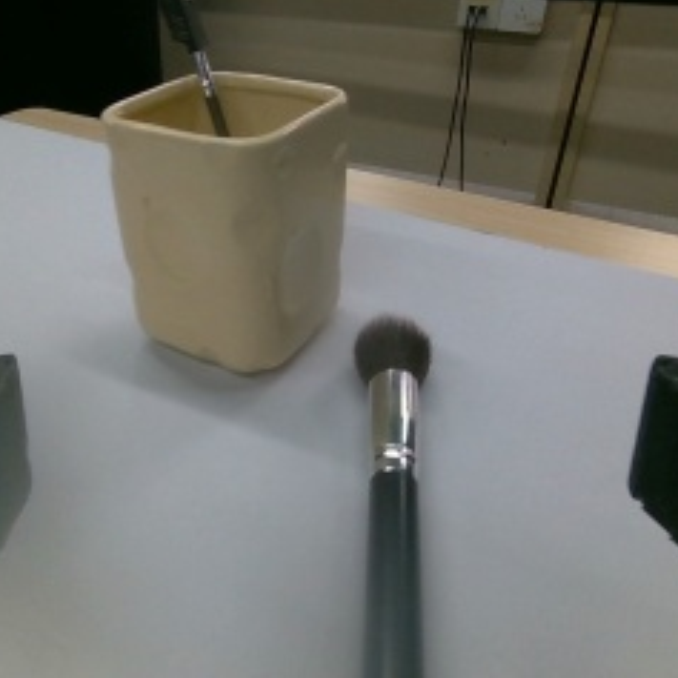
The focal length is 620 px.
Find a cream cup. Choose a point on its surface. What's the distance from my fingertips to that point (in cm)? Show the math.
Where the fingertips would meet: pixel (319, 380), depth ≈ 11.2 cm
Cream cup: pixel (233, 218), depth ≈ 22.6 cm
Forward = object depth - fingertip depth = 22.6 - 11.2 = 11.4 cm
Right of the fingertips ≈ -2.2 cm
Down from the fingertips ≈ -5.0 cm
Total distance = √(forward² + right² + down²) = √(11.4² + (-2.2)² + (-5.0)²) = 12.6 cm
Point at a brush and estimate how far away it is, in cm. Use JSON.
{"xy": [396, 464], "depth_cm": 21.4}
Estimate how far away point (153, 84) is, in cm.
140.1
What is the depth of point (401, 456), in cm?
21.7
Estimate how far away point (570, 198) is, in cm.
139.3
